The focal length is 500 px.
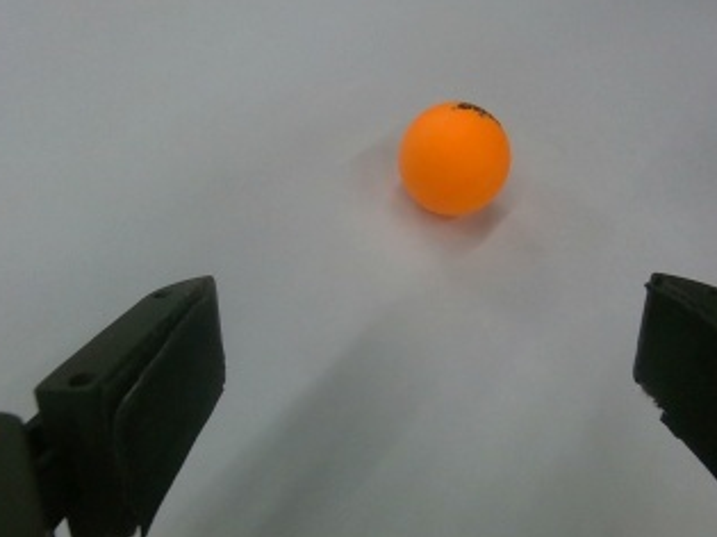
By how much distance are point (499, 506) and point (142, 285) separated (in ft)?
0.417

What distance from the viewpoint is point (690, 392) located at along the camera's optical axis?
0.224 feet

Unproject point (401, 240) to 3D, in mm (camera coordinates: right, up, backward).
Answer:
(16, 10, -182)

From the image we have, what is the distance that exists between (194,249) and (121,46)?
0.386ft

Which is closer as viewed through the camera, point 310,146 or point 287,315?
point 287,315

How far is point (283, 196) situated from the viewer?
0.187 metres

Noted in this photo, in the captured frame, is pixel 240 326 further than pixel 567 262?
No

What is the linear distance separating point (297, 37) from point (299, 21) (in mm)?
13

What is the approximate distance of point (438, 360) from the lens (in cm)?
15.6

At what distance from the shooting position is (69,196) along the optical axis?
0.582ft

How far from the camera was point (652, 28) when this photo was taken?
11.36 inches

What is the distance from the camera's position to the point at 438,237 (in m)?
0.184

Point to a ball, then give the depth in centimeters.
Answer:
(456, 158), 16.1 centimeters

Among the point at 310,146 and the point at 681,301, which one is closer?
the point at 681,301

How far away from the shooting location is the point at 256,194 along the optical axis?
0.612 feet

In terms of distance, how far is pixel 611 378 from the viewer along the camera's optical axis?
159 millimetres

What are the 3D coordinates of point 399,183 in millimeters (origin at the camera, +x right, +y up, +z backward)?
(17, 34, -197)
